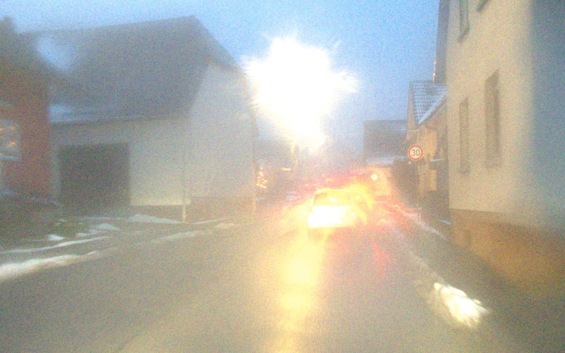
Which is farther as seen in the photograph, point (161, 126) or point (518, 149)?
point (161, 126)

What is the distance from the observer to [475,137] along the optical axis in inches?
501

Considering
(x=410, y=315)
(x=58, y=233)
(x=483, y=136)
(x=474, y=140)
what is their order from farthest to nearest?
(x=58, y=233), (x=474, y=140), (x=483, y=136), (x=410, y=315)

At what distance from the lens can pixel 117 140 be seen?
2888 cm

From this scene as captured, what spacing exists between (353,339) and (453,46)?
10.2 m

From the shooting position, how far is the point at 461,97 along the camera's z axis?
14433 mm

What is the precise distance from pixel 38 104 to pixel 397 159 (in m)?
13.4

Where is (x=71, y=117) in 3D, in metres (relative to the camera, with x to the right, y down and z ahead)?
(-9.49, -2.54, 29.13)

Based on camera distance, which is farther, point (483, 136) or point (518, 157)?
point (483, 136)

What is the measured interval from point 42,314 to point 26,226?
362 inches

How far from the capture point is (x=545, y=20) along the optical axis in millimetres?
8026

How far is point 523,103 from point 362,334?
4.24m

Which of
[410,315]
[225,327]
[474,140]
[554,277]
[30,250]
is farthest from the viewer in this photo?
[30,250]

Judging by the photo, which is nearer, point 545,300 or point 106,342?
point 106,342

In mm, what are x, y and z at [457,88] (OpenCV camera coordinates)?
(3957, -1904, 14735)

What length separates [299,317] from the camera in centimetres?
758

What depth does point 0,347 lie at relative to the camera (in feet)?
19.8

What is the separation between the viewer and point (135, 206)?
92.9 feet

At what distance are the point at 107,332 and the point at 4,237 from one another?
12.6 metres

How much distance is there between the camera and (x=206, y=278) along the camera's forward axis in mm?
10789

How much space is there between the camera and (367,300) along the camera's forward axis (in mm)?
8739

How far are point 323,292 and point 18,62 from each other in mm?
13750

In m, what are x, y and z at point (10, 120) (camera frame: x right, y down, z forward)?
(-8.58, -1.68, 20.43)
